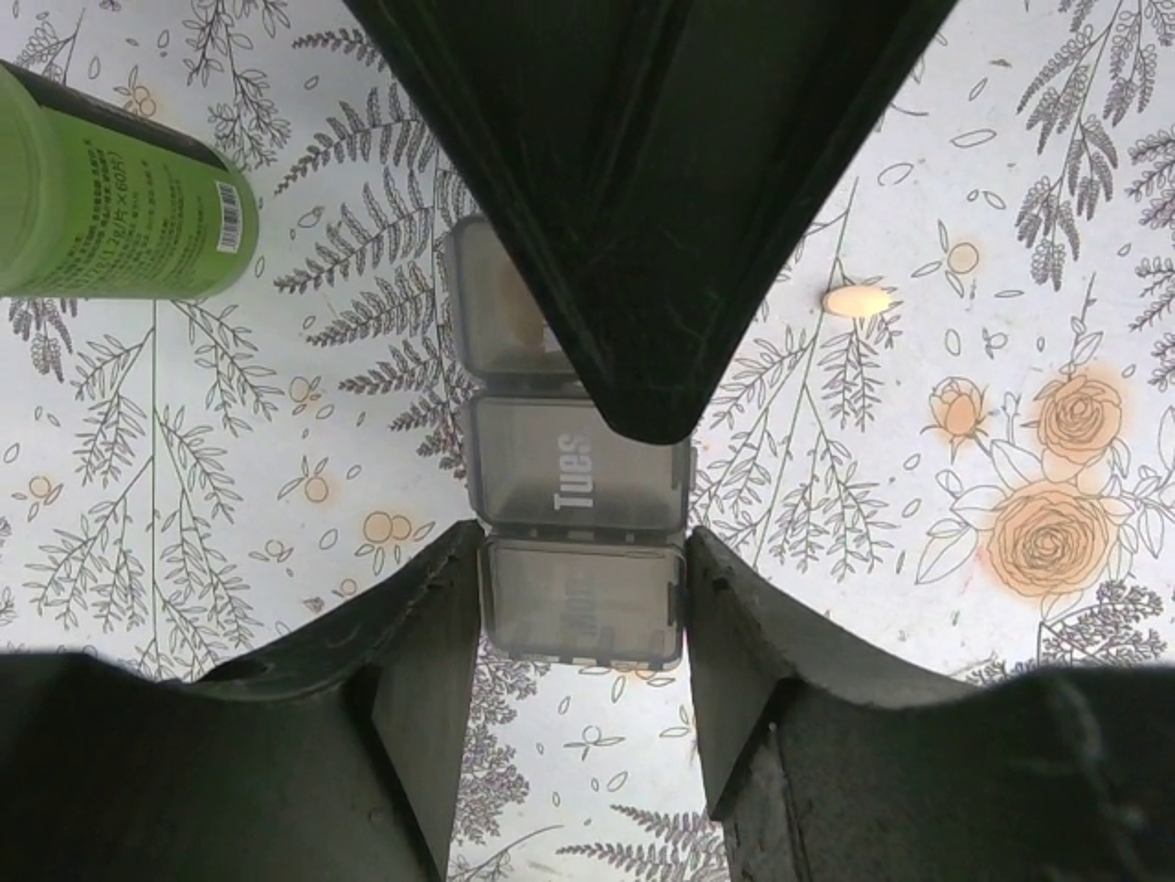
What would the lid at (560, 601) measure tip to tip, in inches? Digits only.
1.5

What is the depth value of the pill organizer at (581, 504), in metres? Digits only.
0.127

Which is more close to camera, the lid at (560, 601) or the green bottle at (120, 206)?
lid

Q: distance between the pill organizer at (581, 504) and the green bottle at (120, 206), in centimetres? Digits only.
12.8

